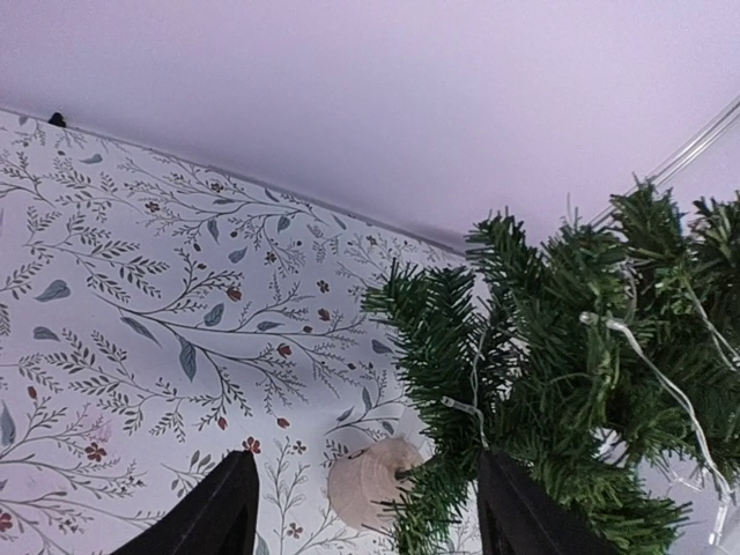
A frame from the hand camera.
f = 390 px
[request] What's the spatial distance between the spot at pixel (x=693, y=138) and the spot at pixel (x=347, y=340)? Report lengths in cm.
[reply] 85.3cm
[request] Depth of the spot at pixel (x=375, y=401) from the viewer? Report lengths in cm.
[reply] 40.7cm
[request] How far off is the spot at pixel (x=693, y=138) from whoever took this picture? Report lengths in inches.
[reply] 24.7in
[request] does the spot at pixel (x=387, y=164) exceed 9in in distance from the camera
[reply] yes
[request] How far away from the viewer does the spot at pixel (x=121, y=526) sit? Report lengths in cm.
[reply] 19.5cm
